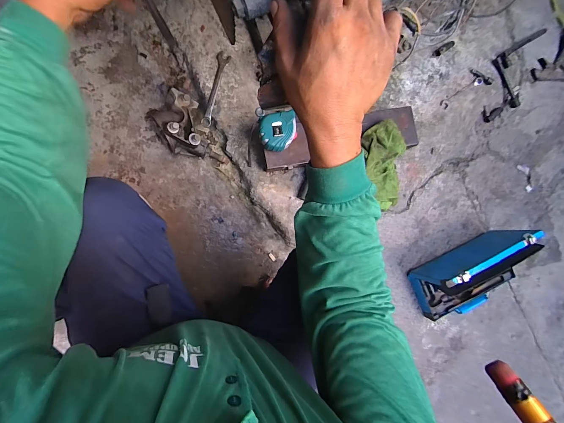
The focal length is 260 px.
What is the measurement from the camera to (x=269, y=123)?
0.610m

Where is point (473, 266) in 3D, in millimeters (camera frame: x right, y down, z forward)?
(483, 138, 662)

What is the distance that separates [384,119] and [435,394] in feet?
2.832

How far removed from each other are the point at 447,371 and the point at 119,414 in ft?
3.286

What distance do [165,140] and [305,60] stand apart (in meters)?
0.521

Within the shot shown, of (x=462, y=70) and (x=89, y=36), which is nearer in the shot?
(x=89, y=36)

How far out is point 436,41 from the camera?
2.682 feet

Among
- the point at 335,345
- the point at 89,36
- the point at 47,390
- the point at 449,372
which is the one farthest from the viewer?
the point at 449,372

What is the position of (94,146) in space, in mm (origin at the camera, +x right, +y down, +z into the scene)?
(-494, -171, 692)

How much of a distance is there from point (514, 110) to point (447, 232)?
0.511 meters

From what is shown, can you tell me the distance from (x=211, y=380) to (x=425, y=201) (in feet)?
2.624

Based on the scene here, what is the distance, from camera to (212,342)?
34.9 cm

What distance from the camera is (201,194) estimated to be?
72.2cm

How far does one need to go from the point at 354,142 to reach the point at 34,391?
290mm

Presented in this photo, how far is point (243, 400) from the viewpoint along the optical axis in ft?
0.789

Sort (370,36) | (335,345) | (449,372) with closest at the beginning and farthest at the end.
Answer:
(370,36) → (335,345) → (449,372)

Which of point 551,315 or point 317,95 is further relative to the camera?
point 551,315

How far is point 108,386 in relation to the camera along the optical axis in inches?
7.18

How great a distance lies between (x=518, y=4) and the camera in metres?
0.951

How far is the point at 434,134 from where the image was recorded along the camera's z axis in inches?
31.90

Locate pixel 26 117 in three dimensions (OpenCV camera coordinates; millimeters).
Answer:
(-275, -101, 283)

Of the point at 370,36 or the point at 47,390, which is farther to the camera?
the point at 370,36

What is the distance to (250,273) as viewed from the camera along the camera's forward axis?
2.426 ft
